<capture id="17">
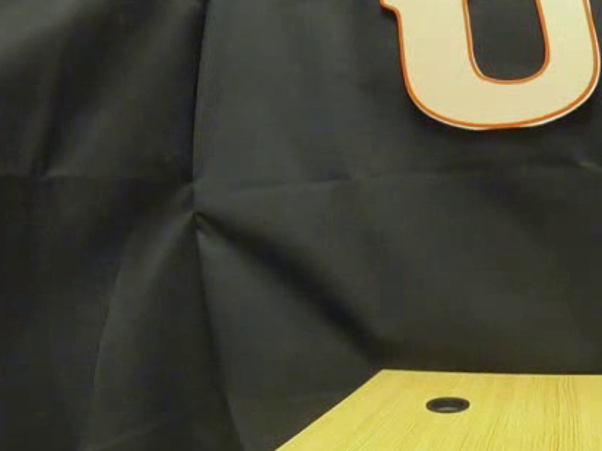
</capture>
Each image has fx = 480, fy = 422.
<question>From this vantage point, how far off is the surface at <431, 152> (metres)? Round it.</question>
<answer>0.63 meters</answer>
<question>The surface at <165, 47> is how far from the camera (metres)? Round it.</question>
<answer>0.69 meters</answer>
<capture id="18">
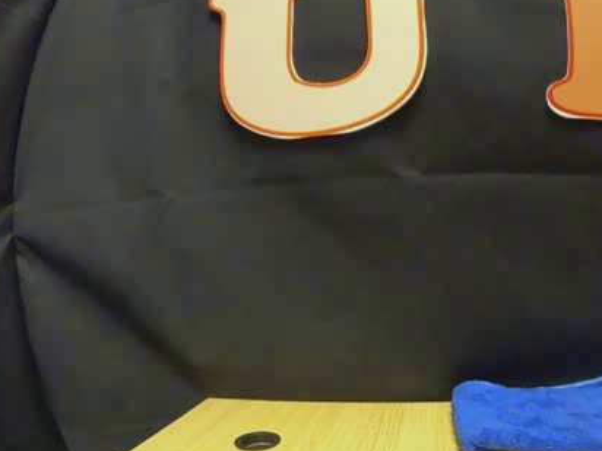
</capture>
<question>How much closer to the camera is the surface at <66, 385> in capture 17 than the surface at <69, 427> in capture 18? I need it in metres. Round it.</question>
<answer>0.16 meters</answer>
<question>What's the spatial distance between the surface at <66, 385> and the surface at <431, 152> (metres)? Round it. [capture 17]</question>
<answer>0.59 meters</answer>
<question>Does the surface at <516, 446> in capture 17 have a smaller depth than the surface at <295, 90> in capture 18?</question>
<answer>Yep</answer>
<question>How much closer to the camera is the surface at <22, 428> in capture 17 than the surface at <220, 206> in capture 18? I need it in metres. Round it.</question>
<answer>0.21 meters</answer>
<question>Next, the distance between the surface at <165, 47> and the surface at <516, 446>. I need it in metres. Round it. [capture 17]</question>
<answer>0.80 meters</answer>
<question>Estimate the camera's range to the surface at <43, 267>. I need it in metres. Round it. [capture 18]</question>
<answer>0.64 meters</answer>
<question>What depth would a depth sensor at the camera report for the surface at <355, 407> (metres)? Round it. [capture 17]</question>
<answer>0.57 meters</answer>
